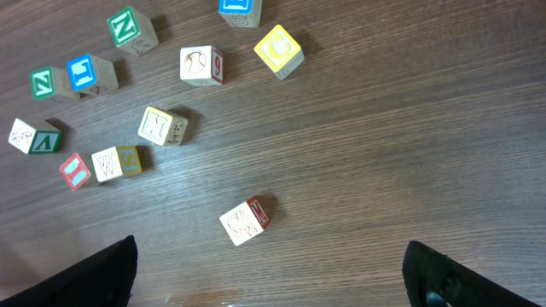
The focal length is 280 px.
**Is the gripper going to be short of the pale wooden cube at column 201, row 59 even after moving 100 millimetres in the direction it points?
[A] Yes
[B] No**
[A] Yes

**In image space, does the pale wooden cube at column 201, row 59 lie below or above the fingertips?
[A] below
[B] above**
[B] above

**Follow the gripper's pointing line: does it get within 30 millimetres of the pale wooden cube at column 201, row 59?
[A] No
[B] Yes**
[A] No

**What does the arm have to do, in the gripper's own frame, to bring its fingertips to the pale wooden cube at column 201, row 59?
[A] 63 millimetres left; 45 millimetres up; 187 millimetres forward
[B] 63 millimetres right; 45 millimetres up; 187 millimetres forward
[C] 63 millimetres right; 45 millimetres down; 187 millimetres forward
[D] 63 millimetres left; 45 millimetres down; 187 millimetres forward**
[A] 63 millimetres left; 45 millimetres up; 187 millimetres forward

